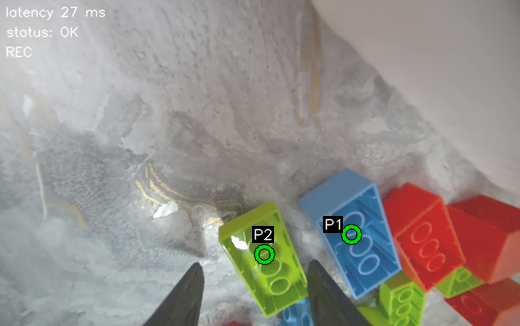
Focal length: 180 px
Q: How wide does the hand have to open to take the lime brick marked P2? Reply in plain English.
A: Just about 3.2 centimeters.
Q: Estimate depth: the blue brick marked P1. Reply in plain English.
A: Maybe 9.1 centimeters.
